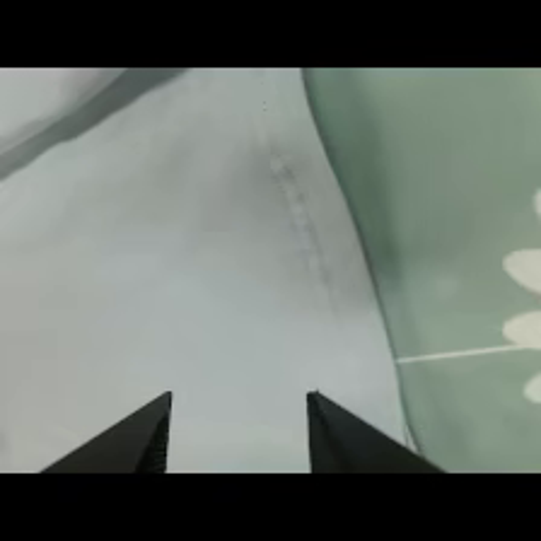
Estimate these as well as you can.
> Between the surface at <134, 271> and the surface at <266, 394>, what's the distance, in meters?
Looks like 0.082 m.
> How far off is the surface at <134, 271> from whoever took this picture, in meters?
Close to 0.254 m.
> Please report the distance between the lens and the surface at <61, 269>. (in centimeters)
About 27.9 cm from the camera.
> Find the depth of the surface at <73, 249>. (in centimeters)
I'd estimate 26.9 cm.
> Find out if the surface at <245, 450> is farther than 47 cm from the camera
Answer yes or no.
no
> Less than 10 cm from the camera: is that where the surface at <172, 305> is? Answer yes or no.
no
